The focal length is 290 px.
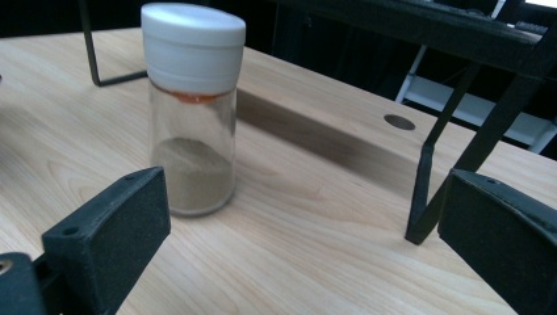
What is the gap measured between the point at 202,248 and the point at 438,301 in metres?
0.152

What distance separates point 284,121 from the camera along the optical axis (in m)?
0.336

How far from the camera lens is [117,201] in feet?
0.220

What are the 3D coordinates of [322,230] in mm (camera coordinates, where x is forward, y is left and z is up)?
(208, -32, -53)

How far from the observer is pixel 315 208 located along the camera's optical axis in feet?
0.743

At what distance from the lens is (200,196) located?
0.195m

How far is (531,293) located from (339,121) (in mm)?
308

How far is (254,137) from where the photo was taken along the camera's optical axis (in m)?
0.298

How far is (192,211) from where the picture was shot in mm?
197

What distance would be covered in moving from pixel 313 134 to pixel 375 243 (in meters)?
0.149

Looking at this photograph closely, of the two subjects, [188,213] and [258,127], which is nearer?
[188,213]

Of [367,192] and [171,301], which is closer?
[171,301]

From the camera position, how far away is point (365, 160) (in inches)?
11.62

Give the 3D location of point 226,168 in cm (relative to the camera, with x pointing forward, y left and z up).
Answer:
(20.1, 3.6, -0.8)

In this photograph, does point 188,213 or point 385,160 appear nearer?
point 188,213

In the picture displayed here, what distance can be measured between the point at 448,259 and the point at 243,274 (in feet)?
0.489

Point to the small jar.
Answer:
(192, 110)

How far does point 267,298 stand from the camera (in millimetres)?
161
